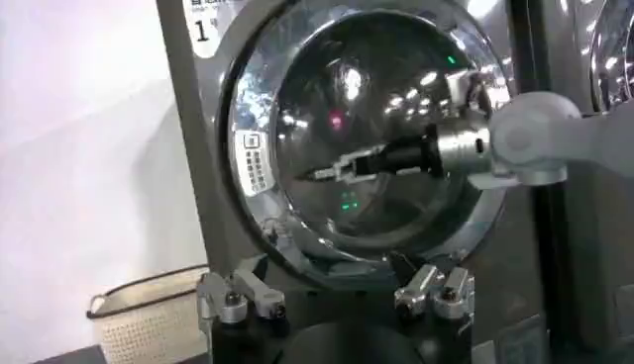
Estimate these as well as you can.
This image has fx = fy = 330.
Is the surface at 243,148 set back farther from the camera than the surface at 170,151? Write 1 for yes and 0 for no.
0
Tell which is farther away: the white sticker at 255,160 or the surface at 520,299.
The surface at 520,299
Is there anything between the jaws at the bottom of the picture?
No, the jaws at the bottom are open and don't appear to be holding anything.
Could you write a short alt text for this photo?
A robot arm reaches across the round, shiny door of a large machine, with a woven basket nearby.
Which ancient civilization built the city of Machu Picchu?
The Inca
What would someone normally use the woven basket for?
Carrying or storing things, such as laundry
